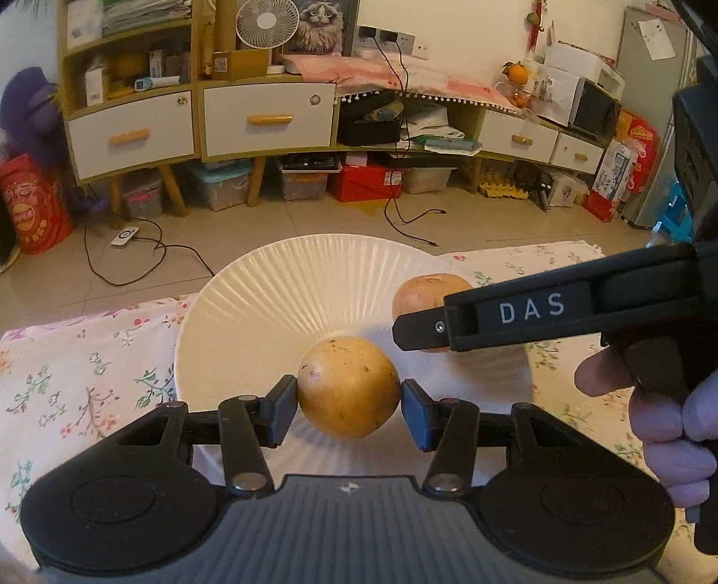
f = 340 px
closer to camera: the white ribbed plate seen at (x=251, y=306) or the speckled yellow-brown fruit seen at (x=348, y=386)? speckled yellow-brown fruit
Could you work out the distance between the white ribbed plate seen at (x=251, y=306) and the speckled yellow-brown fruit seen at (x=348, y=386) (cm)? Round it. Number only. 11
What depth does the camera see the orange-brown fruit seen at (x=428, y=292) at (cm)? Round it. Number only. 17
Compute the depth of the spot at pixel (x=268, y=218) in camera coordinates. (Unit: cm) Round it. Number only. 96
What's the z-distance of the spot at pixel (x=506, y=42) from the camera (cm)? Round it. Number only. 101
